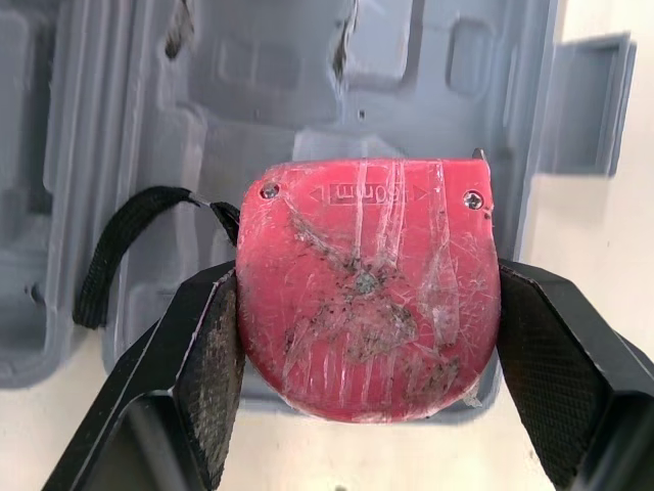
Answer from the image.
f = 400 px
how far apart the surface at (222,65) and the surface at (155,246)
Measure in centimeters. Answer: 5.5 centimeters
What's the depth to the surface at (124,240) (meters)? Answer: 0.105 meters
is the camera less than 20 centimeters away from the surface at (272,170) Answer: yes
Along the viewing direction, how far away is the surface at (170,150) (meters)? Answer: 0.109 meters
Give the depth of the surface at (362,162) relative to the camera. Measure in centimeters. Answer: 9.0 centimeters
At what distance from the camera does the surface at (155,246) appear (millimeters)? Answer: 109 millimeters
